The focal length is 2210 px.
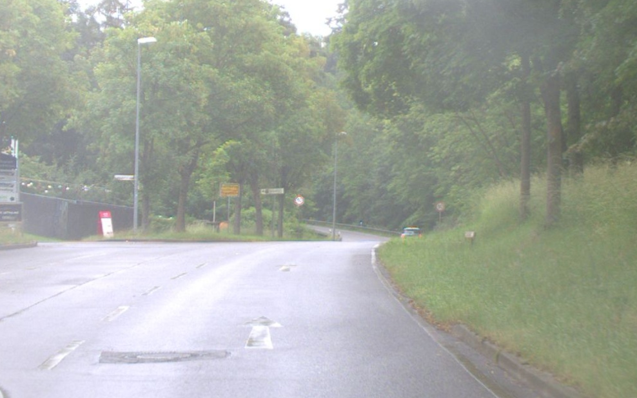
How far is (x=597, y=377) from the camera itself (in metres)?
14.7

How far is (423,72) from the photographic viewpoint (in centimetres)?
5964

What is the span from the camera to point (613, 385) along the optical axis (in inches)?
550

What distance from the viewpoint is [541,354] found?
17144 millimetres

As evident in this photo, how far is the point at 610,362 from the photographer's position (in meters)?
14.9

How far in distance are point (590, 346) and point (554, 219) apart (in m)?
26.5

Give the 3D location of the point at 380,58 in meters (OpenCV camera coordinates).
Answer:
(1.71, -3.87, 61.02)

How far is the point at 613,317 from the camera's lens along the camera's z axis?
18.7 metres

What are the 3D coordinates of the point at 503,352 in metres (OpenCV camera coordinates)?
(1.54, 1.28, 18.44)

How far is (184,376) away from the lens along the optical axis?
17455 millimetres

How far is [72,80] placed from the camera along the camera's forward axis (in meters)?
67.8

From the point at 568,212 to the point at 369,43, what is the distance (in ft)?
61.6

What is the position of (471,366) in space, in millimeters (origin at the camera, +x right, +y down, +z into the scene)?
(1265, 1380, 18291)

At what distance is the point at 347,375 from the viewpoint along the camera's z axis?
57.9ft

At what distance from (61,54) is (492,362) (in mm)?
48600
